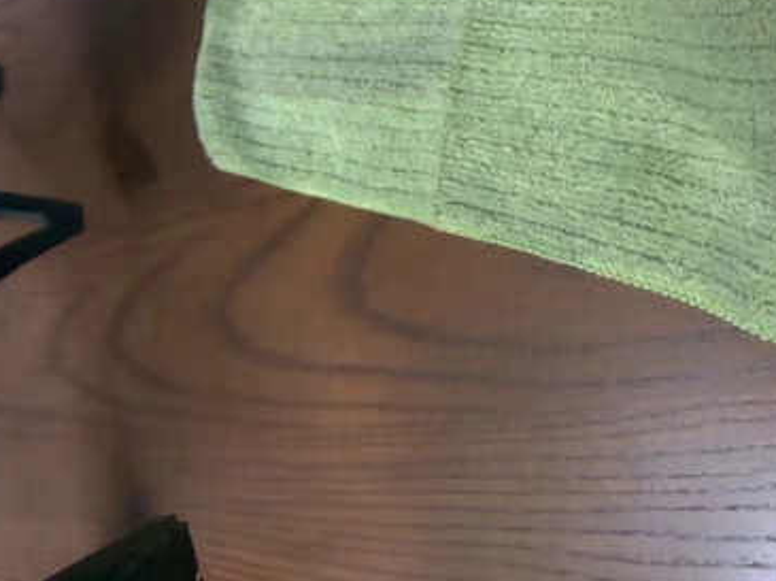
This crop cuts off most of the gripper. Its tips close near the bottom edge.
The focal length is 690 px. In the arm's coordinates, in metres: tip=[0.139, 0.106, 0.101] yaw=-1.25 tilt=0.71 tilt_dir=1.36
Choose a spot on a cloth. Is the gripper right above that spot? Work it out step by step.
Cloth: pixel (647, 105)
Where the gripper would land: (744, 412)
Gap right in the picture ≈ -0.029 m
Gap up in the picture ≈ 0.083 m
Picture right, in the arm's axes = (cos(yaw), sin(yaw)) = (cos(-1.25), sin(-1.25)) = (0.315, -0.949)
Picture up, in the arm's axes = (-sin(yaw), cos(yaw)) = (0.949, 0.315)
Move = gap right · picture right + gap up · picture up = -0.029 · (0.315, -0.949) + 0.083 · (0.949, 0.315) = (0.070, 0.054) m
Target = tip + move = (0.139, 0.106) + (0.070, 0.054) = (0.209, 0.160) m
Distance to move = √(0.070² + 0.054²) = 0.088 m
Lined up (within 0.02 m)? 0.088 ≥ 0.02, so no
